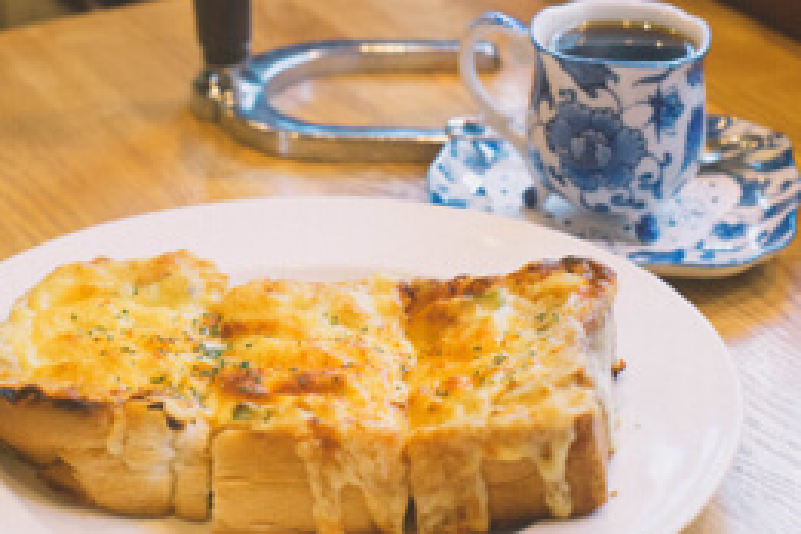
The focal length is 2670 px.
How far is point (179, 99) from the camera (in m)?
1.087
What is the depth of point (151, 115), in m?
1.074
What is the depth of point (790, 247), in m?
0.965
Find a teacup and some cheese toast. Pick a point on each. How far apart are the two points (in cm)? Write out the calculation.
Teacup: at (603, 99), depth ≈ 94.2 cm
Cheese toast: at (311, 394), depth ≈ 81.0 cm
Gap across the image ≈ 13.4 cm
Depth gap = 94.2 - 81.0 = 13.2 cm
Total distance = √(gap across the image² + depth gap²) = √(13.4² + 13.2²) = 18.8 cm
